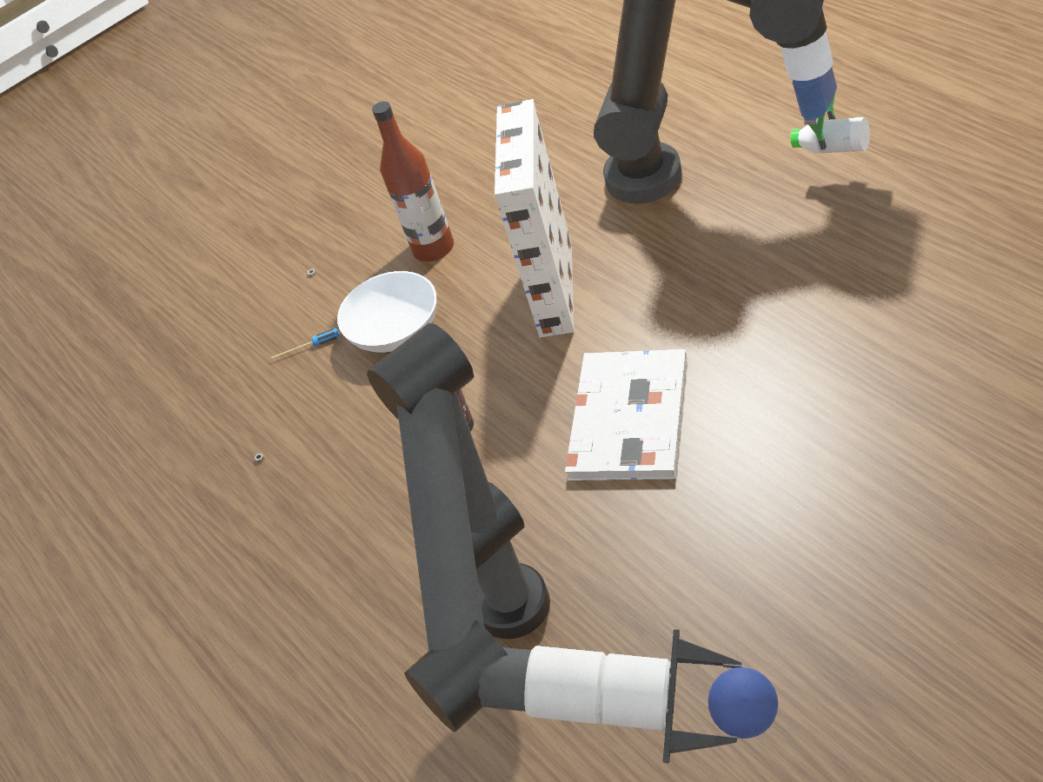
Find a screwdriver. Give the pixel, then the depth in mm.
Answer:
(317, 340), 2170 mm

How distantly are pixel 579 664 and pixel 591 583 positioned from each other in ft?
1.603

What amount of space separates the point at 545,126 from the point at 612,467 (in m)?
0.848

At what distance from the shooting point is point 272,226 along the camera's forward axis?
242.5 cm

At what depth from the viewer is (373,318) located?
2.184 metres

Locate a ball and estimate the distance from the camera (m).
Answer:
(742, 702), 1.227 m

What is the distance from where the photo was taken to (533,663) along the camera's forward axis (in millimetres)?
1268

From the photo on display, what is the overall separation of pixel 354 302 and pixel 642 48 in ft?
2.040

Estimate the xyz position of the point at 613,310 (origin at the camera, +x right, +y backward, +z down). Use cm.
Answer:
(14.6, -207.9, -12.8)

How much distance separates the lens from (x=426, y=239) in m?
2.220

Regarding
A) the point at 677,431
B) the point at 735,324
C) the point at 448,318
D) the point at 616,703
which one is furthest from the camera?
the point at 448,318

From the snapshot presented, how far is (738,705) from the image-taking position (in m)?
1.227

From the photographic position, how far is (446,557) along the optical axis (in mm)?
1308

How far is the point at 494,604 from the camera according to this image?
170.1cm

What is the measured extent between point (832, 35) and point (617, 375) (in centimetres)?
89.7

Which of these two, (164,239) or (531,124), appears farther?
(164,239)

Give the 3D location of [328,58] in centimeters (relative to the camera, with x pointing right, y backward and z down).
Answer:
(-40.6, -276.2, -70.2)

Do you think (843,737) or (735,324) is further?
(735,324)

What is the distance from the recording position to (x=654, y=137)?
83.99 inches
